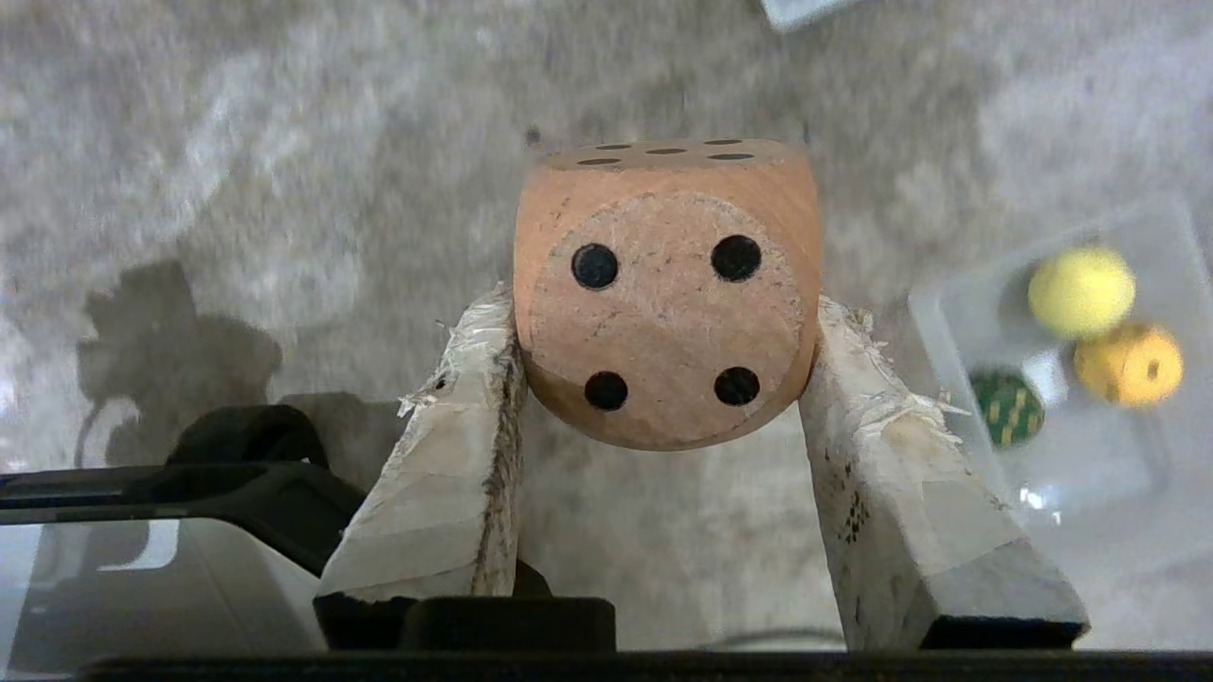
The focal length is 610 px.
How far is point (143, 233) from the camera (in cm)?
53.7
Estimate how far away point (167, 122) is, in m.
0.519
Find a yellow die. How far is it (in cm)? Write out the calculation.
Location: (1126, 361)
Edge pixels: (1115, 329), (1145, 405)
Apparent span = √((1145 - 1115)² + (405 - 329)²) = 82 px
Actual span ≈ 6.0 cm
Depth = focal length · actual span / apparent span = 610 · 6.0 / 82 = 44.6 cm
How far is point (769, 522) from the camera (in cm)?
54.7
